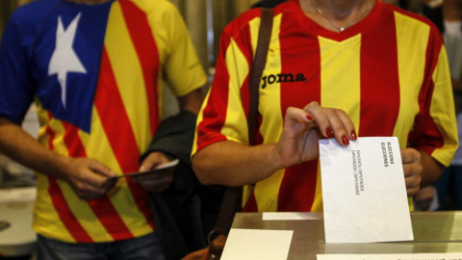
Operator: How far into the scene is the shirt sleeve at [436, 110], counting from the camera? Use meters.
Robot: Approx. 1.55 metres
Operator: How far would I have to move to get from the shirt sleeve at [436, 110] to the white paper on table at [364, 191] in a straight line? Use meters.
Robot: Approx. 0.36 metres
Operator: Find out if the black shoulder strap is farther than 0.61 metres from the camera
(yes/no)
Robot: Yes
